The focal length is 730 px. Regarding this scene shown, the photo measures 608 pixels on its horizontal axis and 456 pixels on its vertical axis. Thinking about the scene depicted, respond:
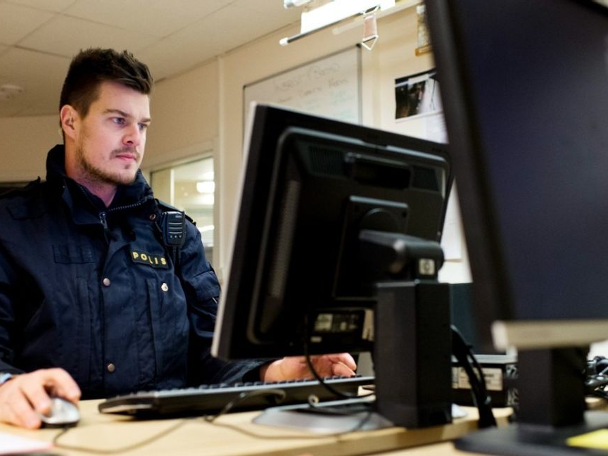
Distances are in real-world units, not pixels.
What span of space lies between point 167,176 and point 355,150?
477cm

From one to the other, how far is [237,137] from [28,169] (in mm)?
2590

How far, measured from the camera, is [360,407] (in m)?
1.03

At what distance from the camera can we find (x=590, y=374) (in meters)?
1.33

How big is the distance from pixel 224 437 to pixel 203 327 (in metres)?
0.98

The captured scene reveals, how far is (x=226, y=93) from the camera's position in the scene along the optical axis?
4956mm

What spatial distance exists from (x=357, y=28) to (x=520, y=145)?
11.2 feet

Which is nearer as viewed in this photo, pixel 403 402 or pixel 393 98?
pixel 403 402

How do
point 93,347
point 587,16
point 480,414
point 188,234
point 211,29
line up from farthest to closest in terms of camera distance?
point 211,29, point 188,234, point 93,347, point 480,414, point 587,16

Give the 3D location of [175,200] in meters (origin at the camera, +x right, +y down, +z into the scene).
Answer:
(-0.98, -0.21, 5.56)

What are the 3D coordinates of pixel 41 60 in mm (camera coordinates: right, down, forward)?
(-1824, -1160, 5015)

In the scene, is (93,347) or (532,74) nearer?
(532,74)

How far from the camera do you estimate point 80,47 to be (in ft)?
15.7

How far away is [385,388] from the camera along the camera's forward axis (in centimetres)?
97

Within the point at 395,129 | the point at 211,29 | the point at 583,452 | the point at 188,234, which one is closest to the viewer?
the point at 583,452

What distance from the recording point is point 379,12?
354cm

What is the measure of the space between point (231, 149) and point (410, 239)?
3.96m

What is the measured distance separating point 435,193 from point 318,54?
10.6 feet

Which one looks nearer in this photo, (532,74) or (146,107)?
(532,74)

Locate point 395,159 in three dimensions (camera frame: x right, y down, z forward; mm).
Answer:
(135, -102, 1083)

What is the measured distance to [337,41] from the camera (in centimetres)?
412

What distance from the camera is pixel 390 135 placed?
111 cm

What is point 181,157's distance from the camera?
5.33 metres
